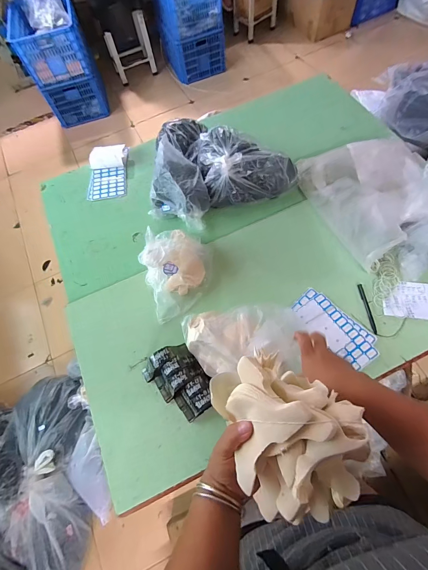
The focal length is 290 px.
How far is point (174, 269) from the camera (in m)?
0.710
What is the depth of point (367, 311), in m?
0.748
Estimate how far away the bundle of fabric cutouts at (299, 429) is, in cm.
34.1
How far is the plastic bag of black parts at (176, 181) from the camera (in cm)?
92.5
